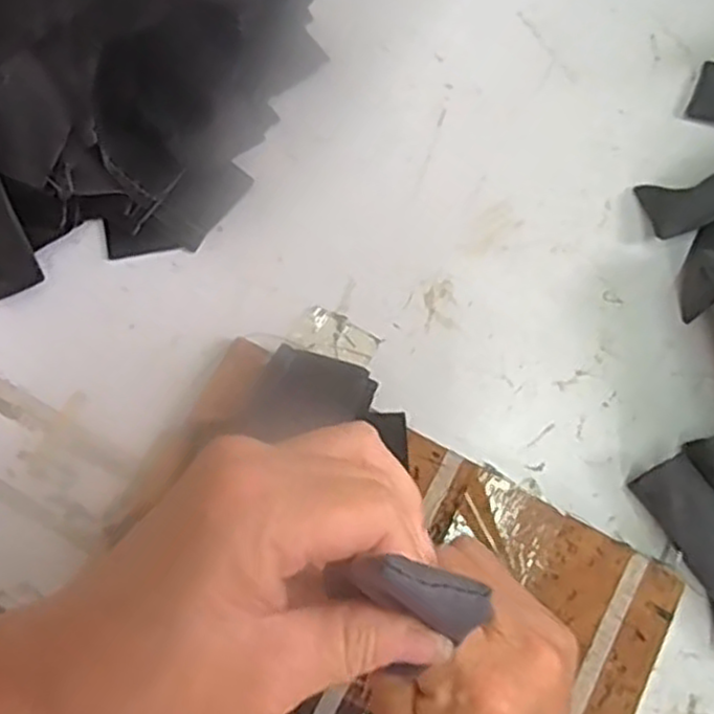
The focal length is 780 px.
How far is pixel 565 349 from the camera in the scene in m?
0.46

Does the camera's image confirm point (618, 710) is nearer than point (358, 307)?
Yes

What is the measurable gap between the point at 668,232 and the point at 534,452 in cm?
15.4

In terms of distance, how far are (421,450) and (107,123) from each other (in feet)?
0.83

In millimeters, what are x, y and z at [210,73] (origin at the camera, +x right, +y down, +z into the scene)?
(-83, -161, 437)

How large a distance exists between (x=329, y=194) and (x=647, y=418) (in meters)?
0.23

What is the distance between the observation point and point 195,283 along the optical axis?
46.2cm

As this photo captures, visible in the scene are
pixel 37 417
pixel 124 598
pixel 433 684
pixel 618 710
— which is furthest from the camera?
pixel 37 417

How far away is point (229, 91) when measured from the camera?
444 mm

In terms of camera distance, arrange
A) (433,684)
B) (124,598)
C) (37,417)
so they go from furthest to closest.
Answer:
(37,417), (433,684), (124,598)

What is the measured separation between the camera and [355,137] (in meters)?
0.49

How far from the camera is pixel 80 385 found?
0.45m

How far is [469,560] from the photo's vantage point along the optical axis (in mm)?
270

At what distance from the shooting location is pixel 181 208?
46.3cm

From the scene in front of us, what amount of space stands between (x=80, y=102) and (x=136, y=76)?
0.112 feet

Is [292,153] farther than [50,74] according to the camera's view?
Yes

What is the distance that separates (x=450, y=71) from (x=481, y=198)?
93mm

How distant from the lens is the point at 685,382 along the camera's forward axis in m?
0.46

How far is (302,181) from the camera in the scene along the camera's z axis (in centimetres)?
47.6

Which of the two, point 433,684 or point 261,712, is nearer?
point 261,712

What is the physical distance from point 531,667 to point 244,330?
0.879 ft

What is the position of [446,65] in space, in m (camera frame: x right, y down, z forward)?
(0.059, -0.192, 0.507)

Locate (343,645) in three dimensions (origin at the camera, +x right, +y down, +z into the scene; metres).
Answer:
(-0.003, 0.074, 0.203)
